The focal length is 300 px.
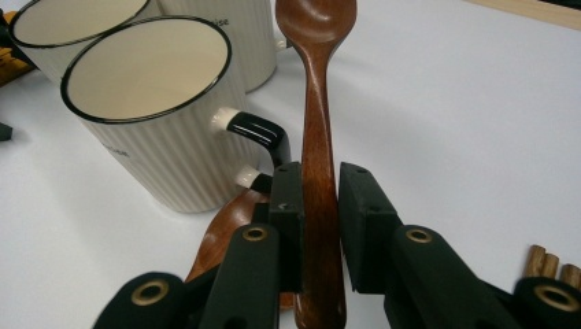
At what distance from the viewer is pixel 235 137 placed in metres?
0.167

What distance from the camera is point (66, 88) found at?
14.6 cm

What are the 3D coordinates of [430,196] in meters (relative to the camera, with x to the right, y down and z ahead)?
(0.096, 0.022, 0.204)

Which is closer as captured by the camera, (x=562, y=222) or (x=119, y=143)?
(x=119, y=143)

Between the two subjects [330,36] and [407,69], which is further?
[407,69]

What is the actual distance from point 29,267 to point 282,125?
0.203m

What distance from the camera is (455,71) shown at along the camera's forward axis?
27.4cm

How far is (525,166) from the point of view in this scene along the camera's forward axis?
0.694 feet

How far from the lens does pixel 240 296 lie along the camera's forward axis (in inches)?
1.98

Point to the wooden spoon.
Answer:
[317, 82]

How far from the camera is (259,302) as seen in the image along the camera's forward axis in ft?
0.162

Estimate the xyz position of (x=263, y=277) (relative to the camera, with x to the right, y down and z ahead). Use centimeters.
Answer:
(-0.5, 2.1, 5.5)

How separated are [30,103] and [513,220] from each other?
0.424m

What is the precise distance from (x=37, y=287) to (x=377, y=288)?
0.724ft

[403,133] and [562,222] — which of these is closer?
[562,222]

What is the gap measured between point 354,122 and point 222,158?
12.4 cm

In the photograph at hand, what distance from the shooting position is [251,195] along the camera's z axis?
0.645 feet

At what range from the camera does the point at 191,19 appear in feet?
0.568
